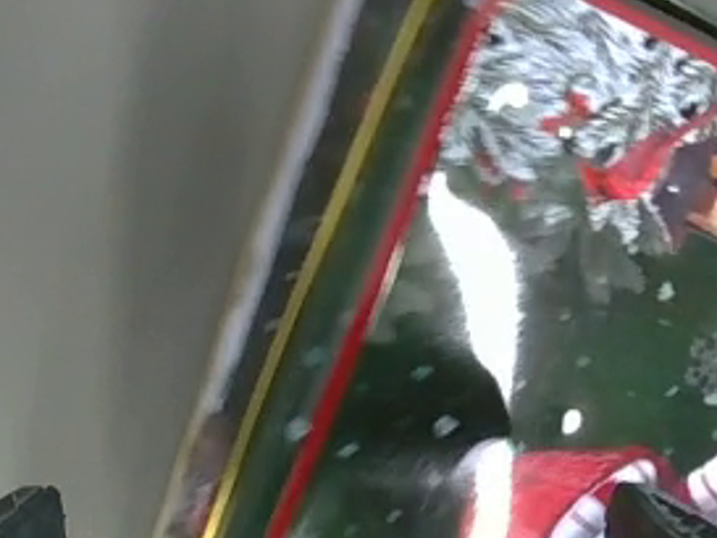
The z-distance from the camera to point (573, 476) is 0.173 m.
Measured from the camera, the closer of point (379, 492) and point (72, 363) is point (379, 492).
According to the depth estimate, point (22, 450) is 0.208 m from the camera.
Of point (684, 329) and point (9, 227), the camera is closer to point (684, 329).
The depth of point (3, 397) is 0.206 m.
